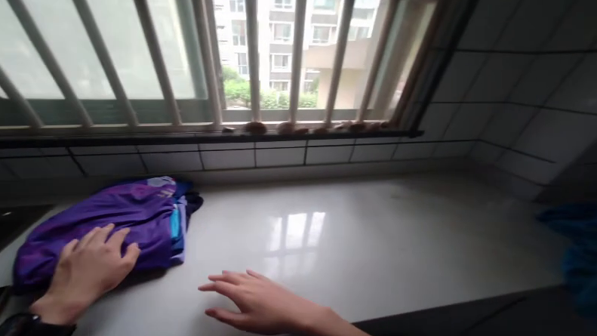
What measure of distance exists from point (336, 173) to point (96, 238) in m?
0.629

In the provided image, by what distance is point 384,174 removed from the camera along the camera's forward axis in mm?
786

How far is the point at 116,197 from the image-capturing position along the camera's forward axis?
0.457m

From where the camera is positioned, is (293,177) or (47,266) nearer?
(47,266)

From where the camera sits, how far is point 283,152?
707 mm

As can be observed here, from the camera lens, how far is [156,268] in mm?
357

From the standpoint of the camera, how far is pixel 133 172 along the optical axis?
62.0 centimetres

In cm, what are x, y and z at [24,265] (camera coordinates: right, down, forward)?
(-41.3, 19.0, 30.2)

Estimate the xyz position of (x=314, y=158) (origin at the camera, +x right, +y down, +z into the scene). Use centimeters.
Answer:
(4.8, -3.5, 74.5)

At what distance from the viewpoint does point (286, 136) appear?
68.0cm

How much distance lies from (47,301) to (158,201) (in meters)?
0.275

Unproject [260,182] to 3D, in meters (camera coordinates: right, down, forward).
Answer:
(-0.115, 0.060, 0.718)

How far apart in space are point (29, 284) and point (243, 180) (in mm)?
501

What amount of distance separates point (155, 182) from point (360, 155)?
594 millimetres

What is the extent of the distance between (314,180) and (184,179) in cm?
38.1

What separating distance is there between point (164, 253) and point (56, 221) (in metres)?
0.203

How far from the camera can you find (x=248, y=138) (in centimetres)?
65.2

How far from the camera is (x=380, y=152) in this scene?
2.622 ft

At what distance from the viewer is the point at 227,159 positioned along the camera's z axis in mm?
674
